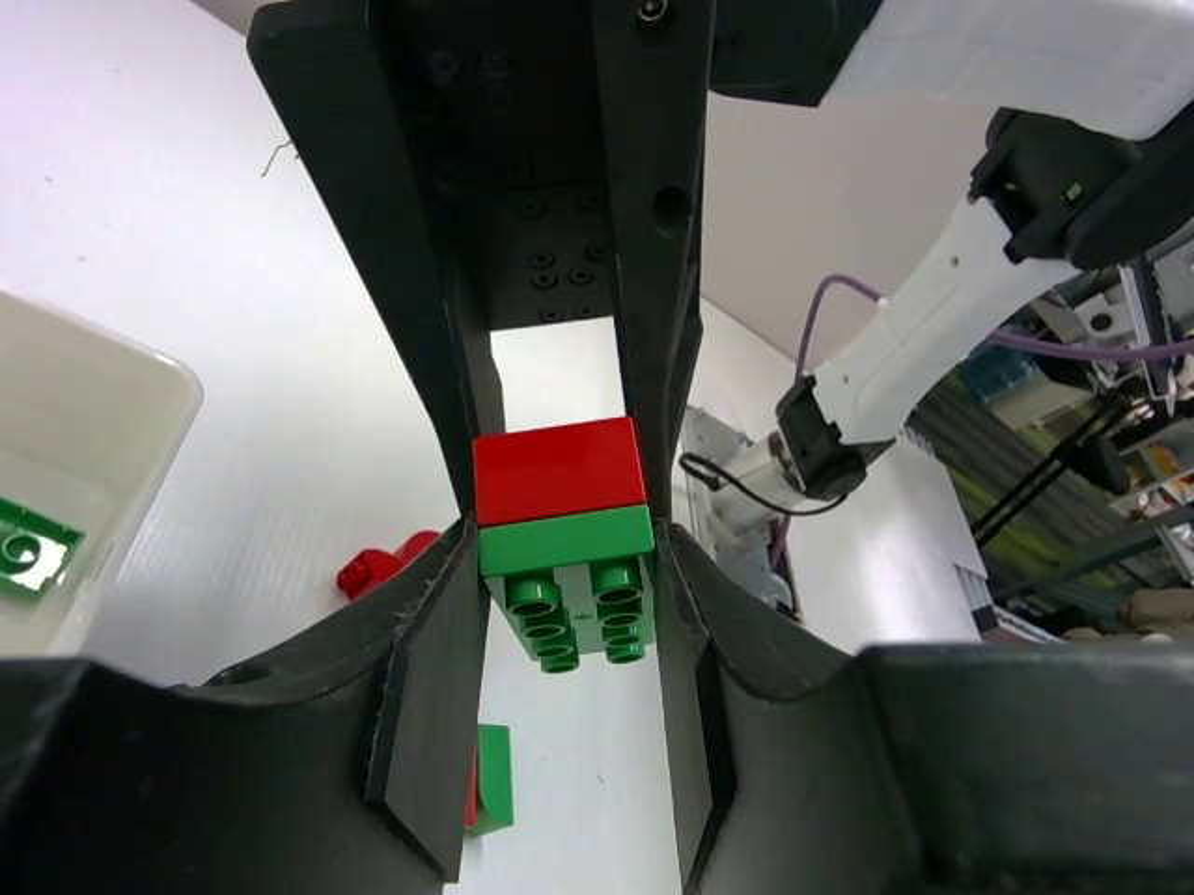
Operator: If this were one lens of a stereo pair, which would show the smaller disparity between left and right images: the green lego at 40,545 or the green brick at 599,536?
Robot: the green lego
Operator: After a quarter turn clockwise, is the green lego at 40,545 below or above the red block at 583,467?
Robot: above
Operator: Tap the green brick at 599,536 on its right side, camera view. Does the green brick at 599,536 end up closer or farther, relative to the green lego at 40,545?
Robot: closer
